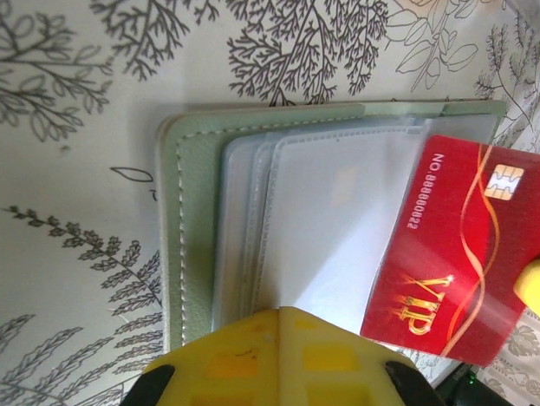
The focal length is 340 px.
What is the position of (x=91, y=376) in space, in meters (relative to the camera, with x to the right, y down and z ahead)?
(-0.040, 0.039, 0.075)

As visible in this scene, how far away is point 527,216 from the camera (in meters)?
0.10

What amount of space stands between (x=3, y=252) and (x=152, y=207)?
2.5 centimetres

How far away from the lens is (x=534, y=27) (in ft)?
0.48

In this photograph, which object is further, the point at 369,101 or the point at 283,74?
the point at 369,101

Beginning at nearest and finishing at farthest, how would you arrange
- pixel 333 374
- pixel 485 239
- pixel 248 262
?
pixel 333 374 < pixel 248 262 < pixel 485 239

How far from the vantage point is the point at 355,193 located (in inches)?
3.83

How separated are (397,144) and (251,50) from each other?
0.06m

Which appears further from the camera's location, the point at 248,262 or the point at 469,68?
the point at 469,68

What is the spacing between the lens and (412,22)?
94 mm

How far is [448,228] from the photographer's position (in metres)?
0.11

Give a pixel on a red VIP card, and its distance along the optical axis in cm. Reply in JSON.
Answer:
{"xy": [461, 245], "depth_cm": 11.2}

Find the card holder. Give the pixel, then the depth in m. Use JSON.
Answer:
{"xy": [188, 228], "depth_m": 0.072}

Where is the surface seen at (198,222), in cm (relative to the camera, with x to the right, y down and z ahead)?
(-1.5, 0.4, 7.3)

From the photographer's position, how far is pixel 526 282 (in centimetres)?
11.0

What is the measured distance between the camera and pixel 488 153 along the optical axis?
0.10m

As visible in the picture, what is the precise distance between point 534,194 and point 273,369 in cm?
9.7

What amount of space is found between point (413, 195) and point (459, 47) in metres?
0.05

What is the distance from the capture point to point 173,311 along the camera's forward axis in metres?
0.08
